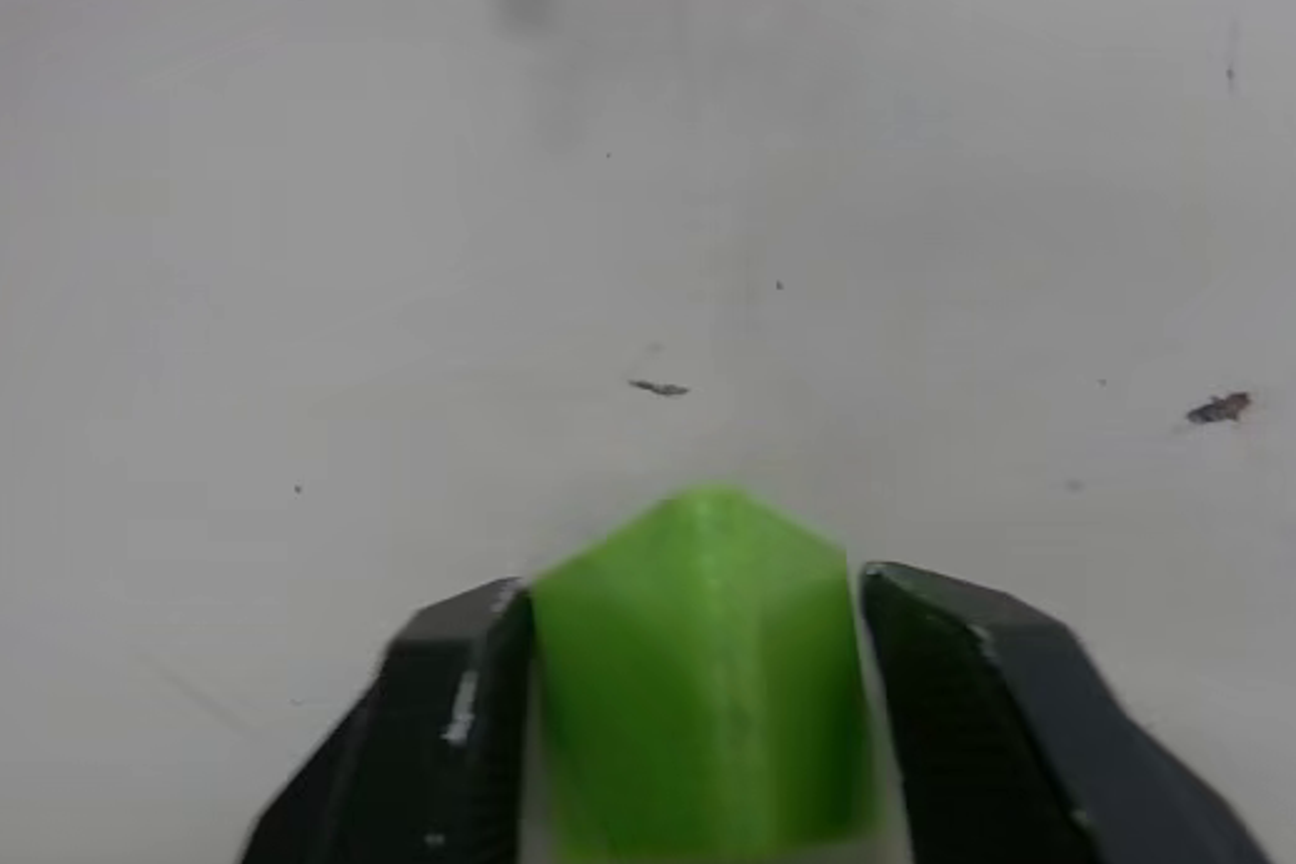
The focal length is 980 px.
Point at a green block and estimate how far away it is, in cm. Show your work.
Pixel: (697, 638)
Opposite edges: (679, 495), (720, 860)
Size in the image = √((720 − 679)² + (860 − 495)²) = 367 px
Real size ≈ 3.1 cm
Depth = focal length × real size / size in the image = 980 × 3.1 / 367 = 8.3 cm
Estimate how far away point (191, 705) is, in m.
0.104
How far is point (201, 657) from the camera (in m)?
0.105
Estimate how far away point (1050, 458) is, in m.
0.106
